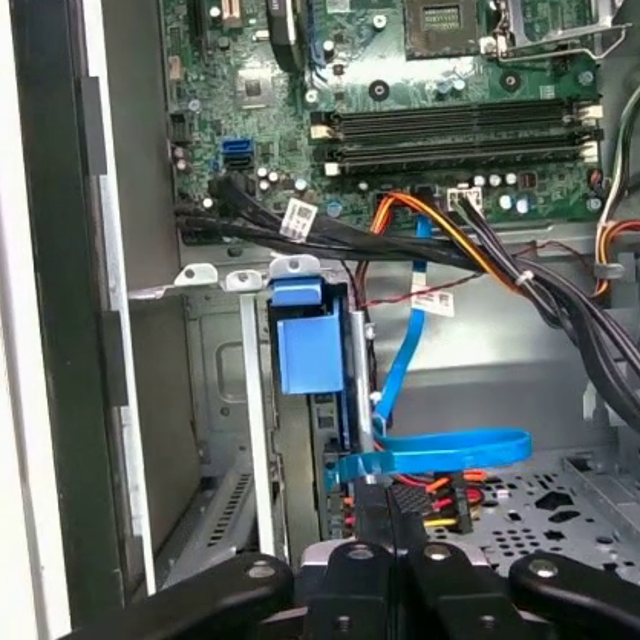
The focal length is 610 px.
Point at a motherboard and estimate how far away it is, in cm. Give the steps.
Location: (360, 51)
Edges: (166, 65), (597, 65)
Size in pixels = 597 - 166 = 431 px
Actual size ~ 24.6 cm
Depth = focal length * actual size / size in pixels = 610 * 24.6 / 431 = 34.8 cm
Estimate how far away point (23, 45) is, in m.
0.19
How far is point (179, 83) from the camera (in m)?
0.34
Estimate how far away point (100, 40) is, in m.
0.20
